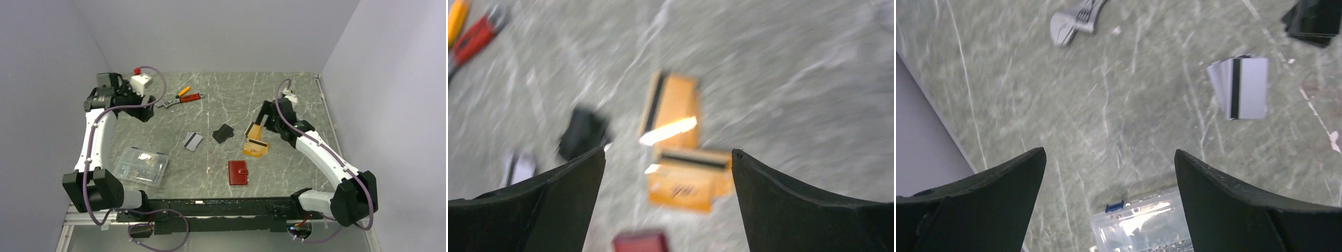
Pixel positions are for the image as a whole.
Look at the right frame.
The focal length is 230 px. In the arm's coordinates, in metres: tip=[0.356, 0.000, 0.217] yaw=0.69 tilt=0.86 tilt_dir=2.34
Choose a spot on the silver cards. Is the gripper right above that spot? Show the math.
Silver cards: at (1243, 86)
Going straight down, the gripper lands at: (1128, 134)
Gap right in the picture ~ 0.166 m
Gap up in the picture ~ 0.072 m
Picture right, in the arm's axes = (cos(yaw), sin(yaw)) = (cos(0.69), sin(0.69)) = (0.771, 0.637)
Picture up, in the arm's axes = (-sin(yaw), cos(yaw)) = (-0.637, 0.771)
Move = gap right * picture right + gap up * picture up = 0.166 * (0.771, 0.637) + 0.072 * (-0.637, 0.771) = (0.082, 0.161) m
Target = tip + move = (0.356, 0.000) + (0.082, 0.161) = (0.438, 0.161) m
Length of the move = sqrt(0.082**2 + 0.161**2) = 0.181 m
Lined up (within 0.02 m)? 0.181 >= 0.02, so no
